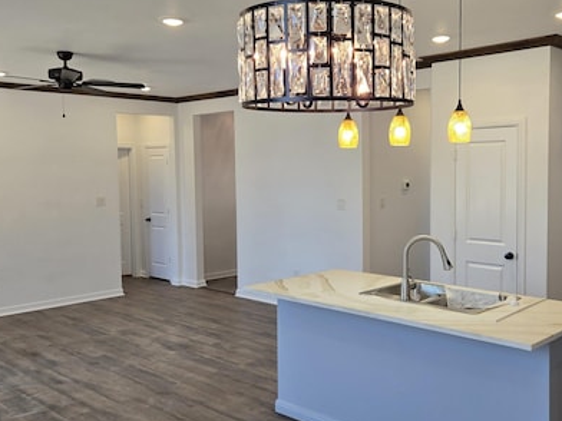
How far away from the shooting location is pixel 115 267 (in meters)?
8.07

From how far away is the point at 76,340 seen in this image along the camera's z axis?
6022 mm

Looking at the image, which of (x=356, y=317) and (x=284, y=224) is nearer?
(x=356, y=317)

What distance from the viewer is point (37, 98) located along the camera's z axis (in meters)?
7.30

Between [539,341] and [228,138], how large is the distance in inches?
275

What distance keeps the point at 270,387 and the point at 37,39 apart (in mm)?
3154

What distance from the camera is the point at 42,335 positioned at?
6.24 m

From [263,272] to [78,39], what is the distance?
3570mm

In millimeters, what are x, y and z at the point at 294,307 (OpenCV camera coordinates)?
(94, 626, 3913)

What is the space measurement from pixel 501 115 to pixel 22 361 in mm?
4540

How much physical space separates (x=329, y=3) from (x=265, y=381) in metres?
3.47

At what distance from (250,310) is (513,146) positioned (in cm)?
360

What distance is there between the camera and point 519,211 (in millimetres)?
4702

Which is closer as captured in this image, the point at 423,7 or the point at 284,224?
the point at 423,7

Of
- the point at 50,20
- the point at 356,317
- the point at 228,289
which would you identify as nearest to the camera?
the point at 356,317

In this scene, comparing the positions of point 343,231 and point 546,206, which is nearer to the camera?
point 546,206

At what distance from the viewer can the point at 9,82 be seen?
6.95 metres

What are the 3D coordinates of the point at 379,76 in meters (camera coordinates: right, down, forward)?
(0.30, -0.40, 1.77)

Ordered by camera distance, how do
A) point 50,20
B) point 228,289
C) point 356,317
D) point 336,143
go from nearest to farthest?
point 356,317 → point 50,20 → point 336,143 → point 228,289

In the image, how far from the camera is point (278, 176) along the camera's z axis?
277 inches

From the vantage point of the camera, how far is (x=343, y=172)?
6248mm

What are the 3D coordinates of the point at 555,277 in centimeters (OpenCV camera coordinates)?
(221, 54, 465)

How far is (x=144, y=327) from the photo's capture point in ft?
21.1
